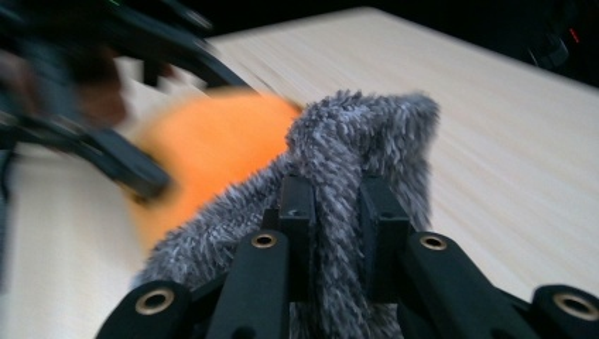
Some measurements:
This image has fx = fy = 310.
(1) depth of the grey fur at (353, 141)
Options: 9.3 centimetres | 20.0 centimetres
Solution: 9.3 centimetres
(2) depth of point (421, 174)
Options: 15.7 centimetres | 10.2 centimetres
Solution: 10.2 centimetres
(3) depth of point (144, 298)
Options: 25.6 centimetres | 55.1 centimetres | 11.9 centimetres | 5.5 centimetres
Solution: 5.5 centimetres
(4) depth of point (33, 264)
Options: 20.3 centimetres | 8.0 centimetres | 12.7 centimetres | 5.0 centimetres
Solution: 20.3 centimetres
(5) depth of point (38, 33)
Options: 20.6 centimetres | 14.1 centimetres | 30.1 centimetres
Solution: 14.1 centimetres
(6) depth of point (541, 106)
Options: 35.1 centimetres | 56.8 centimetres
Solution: 35.1 centimetres
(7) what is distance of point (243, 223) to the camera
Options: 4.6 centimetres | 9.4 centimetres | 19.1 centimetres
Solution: 9.4 centimetres
